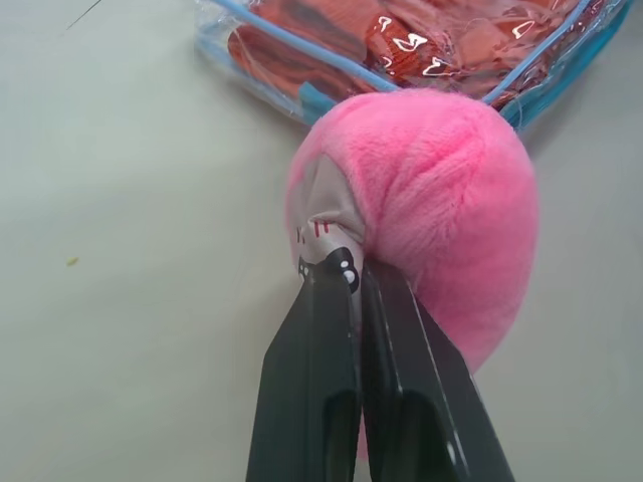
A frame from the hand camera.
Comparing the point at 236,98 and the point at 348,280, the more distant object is the point at 236,98.
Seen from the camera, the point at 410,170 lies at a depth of 83 mm.
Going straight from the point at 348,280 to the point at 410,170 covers 27 mm.
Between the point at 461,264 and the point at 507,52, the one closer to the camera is the point at 461,264.
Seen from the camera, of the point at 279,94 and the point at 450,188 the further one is the point at 279,94.
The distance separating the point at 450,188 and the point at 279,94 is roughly 148 mm.
